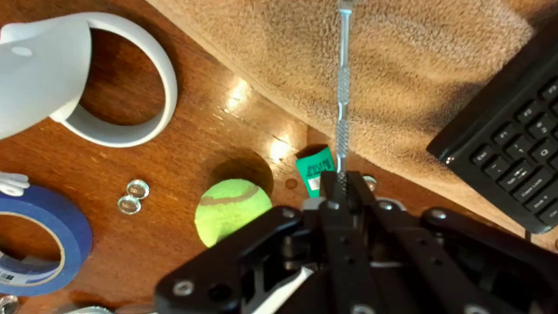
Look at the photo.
depth at the spatula seen at (x=343, y=85) (inches) ... 6.3
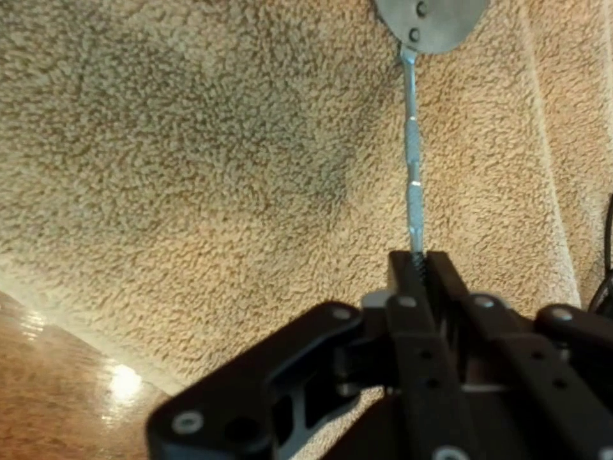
depth at the rounded blade seen at (x=437, y=22) (inches) ... 7.4
